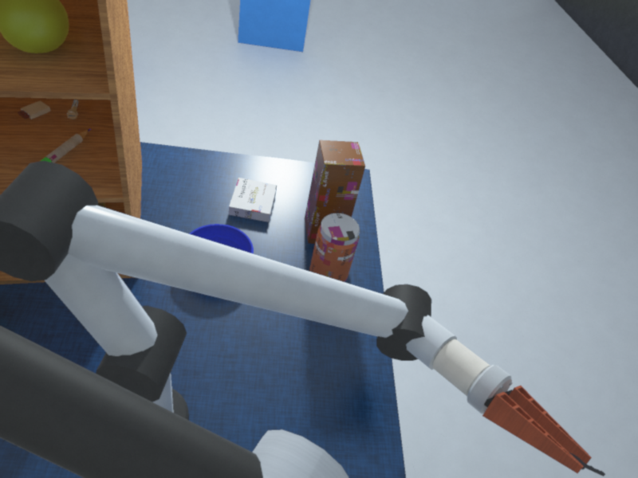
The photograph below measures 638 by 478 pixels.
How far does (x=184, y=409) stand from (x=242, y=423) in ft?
0.284

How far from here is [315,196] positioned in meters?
0.979

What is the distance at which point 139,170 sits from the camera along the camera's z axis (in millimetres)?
1034

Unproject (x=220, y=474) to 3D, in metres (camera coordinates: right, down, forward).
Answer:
(-0.060, 0.145, 0.336)

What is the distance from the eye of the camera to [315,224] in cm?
100.7

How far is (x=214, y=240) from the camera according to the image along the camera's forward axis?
995 mm

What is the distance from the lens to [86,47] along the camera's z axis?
74.1cm

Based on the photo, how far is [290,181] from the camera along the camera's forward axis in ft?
3.818

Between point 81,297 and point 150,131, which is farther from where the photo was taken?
point 150,131

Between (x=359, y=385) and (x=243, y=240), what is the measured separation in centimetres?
33.1

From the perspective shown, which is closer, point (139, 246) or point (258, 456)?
point (258, 456)

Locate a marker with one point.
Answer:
(65, 147)

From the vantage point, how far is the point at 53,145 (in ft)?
2.795

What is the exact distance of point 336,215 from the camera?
0.928 metres

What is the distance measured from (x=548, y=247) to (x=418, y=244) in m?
0.652

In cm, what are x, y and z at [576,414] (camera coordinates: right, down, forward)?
(92.8, 63.5, 197.7)

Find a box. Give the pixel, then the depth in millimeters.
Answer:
(333,182), 939 millimeters

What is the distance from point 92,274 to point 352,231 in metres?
0.477

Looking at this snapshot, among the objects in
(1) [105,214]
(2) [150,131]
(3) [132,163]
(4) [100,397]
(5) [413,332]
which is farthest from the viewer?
(2) [150,131]

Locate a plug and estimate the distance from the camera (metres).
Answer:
(33, 110), 0.890 metres
